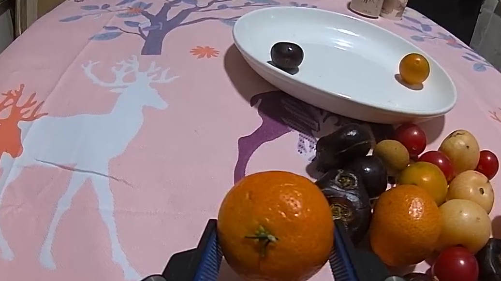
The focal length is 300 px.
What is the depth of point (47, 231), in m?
0.134
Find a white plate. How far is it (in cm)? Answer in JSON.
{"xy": [346, 75], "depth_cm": 31.1}
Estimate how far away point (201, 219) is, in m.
0.167
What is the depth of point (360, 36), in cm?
39.1
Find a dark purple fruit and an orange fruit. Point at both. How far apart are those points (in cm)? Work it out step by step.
Dark purple fruit: at (285, 55), depth ≈ 27.3 cm
Orange fruit: at (274, 220), depth ≈ 9.7 cm
Difference across the image ≈ 11.7 cm
Depth difference = 27.3 − 9.7 = 17.6 cm
Total distance = √(difference across the image² + depth difference²) = √(11.7² + 17.6²) = 21.1 cm
